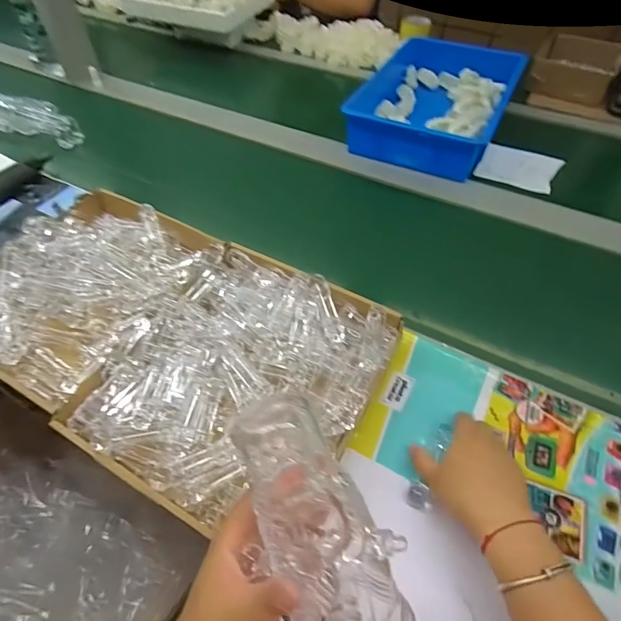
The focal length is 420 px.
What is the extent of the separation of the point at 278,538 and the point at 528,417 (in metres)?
0.360

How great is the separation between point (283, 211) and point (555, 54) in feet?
2.663

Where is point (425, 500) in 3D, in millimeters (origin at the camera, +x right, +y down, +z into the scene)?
(119, 196, 433)

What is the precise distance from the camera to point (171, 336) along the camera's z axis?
50.3 cm

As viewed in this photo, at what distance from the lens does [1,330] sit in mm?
520

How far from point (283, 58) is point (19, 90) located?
965mm

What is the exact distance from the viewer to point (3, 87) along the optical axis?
145.1 centimetres

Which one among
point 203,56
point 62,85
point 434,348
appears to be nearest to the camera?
point 434,348

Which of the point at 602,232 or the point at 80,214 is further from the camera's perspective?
the point at 602,232

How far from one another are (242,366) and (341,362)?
113 millimetres

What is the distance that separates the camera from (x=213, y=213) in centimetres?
93.8

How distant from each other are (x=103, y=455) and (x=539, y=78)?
1.184 meters

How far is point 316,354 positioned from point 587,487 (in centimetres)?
31.9

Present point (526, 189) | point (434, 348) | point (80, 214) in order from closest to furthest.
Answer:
point (434, 348) → point (80, 214) → point (526, 189)

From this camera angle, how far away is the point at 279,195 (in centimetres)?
95.0

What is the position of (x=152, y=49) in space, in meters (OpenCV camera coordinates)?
(-0.498, -0.823, 1.321)

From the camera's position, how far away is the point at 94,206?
684 millimetres

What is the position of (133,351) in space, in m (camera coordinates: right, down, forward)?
(-0.204, 0.047, 0.483)

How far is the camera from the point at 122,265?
60.1 centimetres

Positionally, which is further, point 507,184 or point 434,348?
point 507,184

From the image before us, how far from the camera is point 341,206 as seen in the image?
3.162ft

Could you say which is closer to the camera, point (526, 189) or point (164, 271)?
point (164, 271)

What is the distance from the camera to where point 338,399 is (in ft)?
1.518
